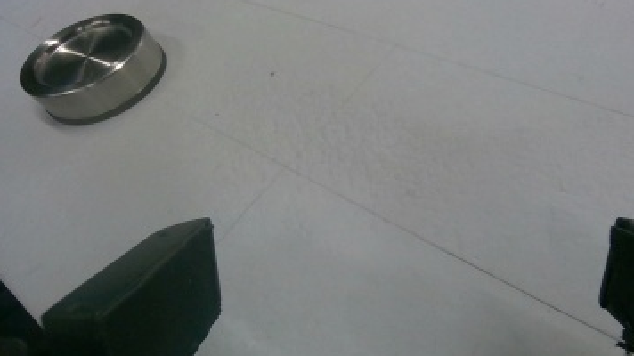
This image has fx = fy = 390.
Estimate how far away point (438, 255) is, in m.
0.144
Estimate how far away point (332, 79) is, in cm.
20.3
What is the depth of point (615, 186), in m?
0.149
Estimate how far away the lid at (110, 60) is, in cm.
19.9
